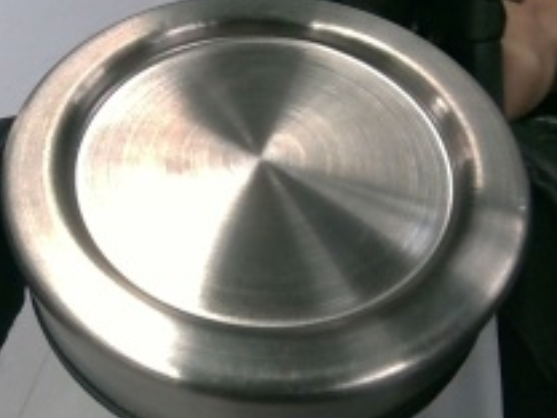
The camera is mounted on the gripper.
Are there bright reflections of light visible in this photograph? Yes, there are.
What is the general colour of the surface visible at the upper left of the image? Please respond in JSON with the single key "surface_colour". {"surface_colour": "light grey"}
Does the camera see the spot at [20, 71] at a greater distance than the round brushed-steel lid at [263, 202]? yes
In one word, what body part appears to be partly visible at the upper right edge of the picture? Hand
